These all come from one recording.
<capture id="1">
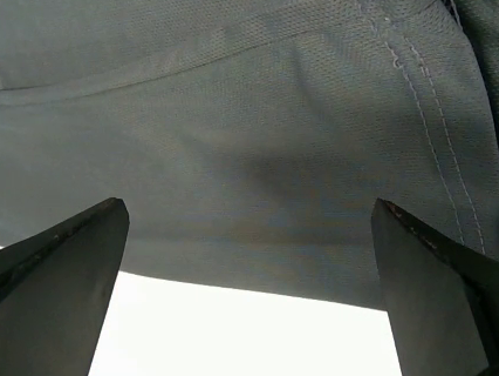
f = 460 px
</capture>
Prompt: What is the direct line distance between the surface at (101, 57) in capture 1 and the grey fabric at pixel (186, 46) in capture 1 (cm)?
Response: 5.0

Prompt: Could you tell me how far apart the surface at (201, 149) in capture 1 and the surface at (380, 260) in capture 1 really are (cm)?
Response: 9.8

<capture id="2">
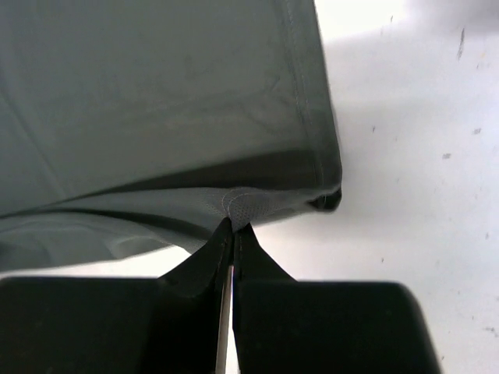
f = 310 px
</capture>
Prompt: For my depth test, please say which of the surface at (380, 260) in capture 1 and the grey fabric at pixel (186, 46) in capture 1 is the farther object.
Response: grey fabric at pixel (186, 46) in capture 1

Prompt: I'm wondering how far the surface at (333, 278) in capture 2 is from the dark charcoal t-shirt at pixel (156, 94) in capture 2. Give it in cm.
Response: 21.6

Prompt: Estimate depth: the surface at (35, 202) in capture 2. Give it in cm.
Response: 31.3

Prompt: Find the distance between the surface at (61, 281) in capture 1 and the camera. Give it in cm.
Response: 10.6

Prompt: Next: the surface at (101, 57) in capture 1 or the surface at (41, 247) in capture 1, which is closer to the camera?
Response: surface at (41, 247) in capture 1

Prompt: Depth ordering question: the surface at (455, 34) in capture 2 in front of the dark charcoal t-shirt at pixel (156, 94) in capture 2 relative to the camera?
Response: Yes.

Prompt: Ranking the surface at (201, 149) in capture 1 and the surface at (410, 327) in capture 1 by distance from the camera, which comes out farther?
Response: surface at (201, 149) in capture 1

